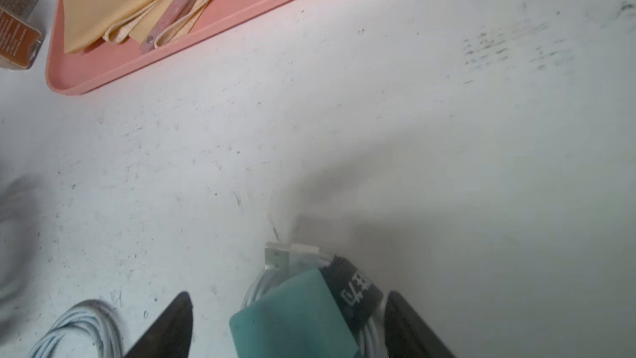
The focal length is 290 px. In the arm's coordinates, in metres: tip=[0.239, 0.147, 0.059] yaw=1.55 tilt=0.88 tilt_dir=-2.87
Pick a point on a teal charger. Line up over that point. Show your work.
Teal charger: pixel (293, 332)
Spot straight below the gripper: (299, 302)
Error right in the image ≈ -0.002 m
Error up in the image ≈ -0.009 m
Image right, in the arm's axes = (cos(yaw), sin(yaw)) = (cos(1.55), sin(1.55)) = (0.021, 1.000)
Image up, in the arm's axes = (-sin(yaw), cos(yaw)) = (-1.000, 0.021)
Move = error right × image right + error up × image up = -0.002 × (0.021, 1.000) + (-0.009) × (-1.000, 0.021) = (0.009, -0.002) m
New position = tip + move = (0.239, 0.147) + (0.009, -0.002) = (0.248, 0.145) m
Length of the move = √(0.009² + (-0.002)²) = 0.009 m
Lined up already (within 0.02 m)? 0.009 < 0.02, so yes
